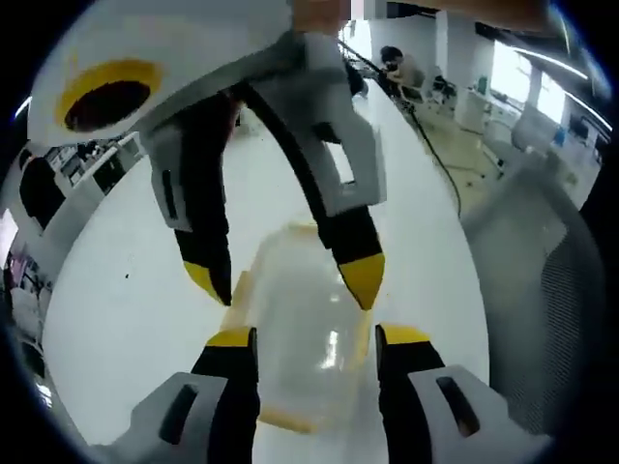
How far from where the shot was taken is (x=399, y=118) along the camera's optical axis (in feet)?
2.00

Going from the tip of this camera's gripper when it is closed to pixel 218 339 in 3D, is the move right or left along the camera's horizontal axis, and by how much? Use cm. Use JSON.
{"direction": "left", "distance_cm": 4.4}

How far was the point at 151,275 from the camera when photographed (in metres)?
0.26

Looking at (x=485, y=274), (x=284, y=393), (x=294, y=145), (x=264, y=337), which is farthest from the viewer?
(x=485, y=274)

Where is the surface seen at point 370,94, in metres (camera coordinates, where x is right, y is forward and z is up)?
(0.295, 0.887, 0.735)

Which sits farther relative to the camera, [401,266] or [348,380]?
[401,266]

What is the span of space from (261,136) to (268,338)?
546mm

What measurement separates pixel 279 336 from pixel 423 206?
0.979 feet

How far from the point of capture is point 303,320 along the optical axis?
0.21 metres

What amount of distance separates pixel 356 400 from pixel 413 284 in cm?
15.3

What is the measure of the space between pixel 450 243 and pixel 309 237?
0.708 feet

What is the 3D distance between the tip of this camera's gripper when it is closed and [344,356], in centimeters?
10.5

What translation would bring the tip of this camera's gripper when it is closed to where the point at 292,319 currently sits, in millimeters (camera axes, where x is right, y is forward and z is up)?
(-23, 92, -48)

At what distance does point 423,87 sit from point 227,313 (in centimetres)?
343.2

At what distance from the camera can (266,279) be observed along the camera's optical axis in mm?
252

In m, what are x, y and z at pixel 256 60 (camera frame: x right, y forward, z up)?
(-0.018, 0.045, 0.053)

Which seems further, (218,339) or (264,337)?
(264,337)

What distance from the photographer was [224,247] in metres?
0.11

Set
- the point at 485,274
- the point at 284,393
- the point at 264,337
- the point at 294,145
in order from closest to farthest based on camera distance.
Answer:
the point at 294,145 → the point at 284,393 → the point at 264,337 → the point at 485,274

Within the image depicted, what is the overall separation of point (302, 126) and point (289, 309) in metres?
0.20

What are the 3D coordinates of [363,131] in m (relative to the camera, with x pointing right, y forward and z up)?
(0.016, 0.063, 0.034)

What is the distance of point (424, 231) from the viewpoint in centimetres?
28.2

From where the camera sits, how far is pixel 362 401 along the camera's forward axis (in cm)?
14.9

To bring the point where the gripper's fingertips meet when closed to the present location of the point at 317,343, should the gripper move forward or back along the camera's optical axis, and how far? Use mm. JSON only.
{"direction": "forward", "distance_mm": 72}

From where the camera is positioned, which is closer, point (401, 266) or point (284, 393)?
point (284, 393)

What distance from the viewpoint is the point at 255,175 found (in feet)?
1.35

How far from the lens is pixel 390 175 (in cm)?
37.7
